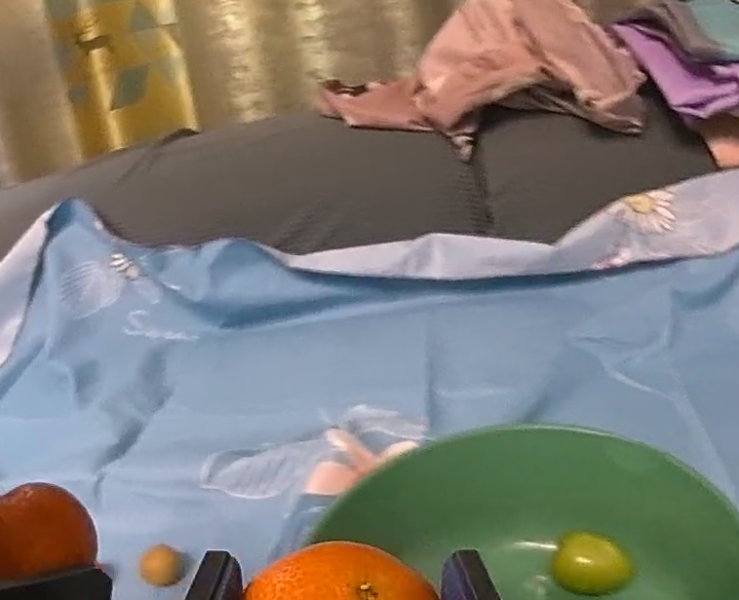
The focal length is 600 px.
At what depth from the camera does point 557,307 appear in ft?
1.851

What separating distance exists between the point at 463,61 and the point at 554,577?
0.537 meters

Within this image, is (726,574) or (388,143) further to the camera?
(388,143)

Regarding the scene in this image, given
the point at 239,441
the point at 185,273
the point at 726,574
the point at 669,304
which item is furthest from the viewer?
the point at 185,273

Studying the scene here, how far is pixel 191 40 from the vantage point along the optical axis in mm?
1013

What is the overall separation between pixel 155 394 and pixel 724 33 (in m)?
0.691

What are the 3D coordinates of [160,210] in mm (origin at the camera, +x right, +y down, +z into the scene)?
(-235, -108, 653)

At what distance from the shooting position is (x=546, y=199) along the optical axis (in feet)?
2.029

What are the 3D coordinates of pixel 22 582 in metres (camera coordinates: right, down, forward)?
(-0.091, 0.070, 0.125)

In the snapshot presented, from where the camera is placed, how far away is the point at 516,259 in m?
0.589

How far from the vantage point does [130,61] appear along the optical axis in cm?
99.0

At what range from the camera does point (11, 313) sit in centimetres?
66.5

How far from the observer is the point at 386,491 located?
28.8 cm

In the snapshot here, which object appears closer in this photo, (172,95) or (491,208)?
(491,208)

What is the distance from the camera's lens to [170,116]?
1.060 m

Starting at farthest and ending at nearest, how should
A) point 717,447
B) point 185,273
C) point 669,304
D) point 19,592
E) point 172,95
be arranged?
1. point 172,95
2. point 185,273
3. point 669,304
4. point 717,447
5. point 19,592

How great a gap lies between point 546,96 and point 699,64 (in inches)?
7.01

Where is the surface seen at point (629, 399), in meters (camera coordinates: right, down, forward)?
(0.201, 0.071, 0.429)

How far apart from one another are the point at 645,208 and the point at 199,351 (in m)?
0.477

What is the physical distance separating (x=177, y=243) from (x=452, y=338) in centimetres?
31.7

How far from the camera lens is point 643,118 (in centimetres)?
60.6

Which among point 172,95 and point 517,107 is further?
point 172,95

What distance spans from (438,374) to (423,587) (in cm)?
38.6
